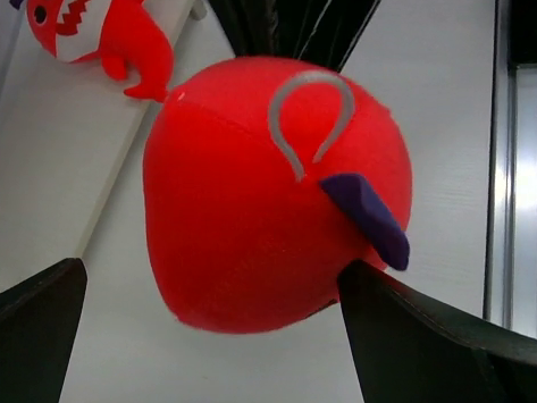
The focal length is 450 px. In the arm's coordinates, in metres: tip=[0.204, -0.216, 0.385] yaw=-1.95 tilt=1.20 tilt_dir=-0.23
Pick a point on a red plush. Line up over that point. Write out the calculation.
Red plush: pixel (254, 234)
Going straight down, the gripper lands at: (209, 270)
Gap right in the image ≈ 0.020 m
Gap up in the image ≈ 0.007 m
Image right, in the arm's axes = (cos(yaw), sin(yaw)) = (cos(-1.95), sin(-1.95)) = (-0.370, -0.929)
Image up, in the arm's axes = (-sin(yaw), cos(yaw)) = (0.929, -0.370)
Move = gap right × image right + gap up × image up = 0.020 × (-0.370, -0.929) + 0.007 × (0.929, -0.370) = (-0.001, -0.021) m
Target = tip + move = (0.204, -0.216) + (-0.001, -0.021) = (0.203, -0.237) m
Length of the move = √((-0.001)² + (-0.021)²) = 0.021 m
Already lined up (within 0.02 m)? 0.021 ≥ 0.02, so no
